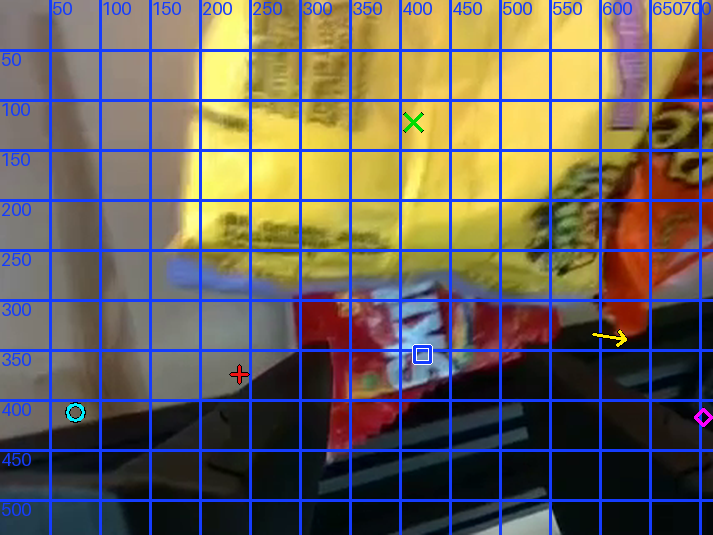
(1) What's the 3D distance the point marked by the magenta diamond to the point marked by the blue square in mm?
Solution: About 106 millimeters.
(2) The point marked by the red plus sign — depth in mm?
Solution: About 122 millimeters.
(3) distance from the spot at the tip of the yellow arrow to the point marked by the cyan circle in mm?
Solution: About 141 millimeters.
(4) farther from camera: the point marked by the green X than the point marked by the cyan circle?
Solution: No.
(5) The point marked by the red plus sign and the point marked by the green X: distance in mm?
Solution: About 72 millimeters.
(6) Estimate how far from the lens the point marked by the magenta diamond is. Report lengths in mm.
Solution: About 159 millimeters.
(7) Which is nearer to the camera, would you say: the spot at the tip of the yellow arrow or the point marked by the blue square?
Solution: The point marked by the blue square.
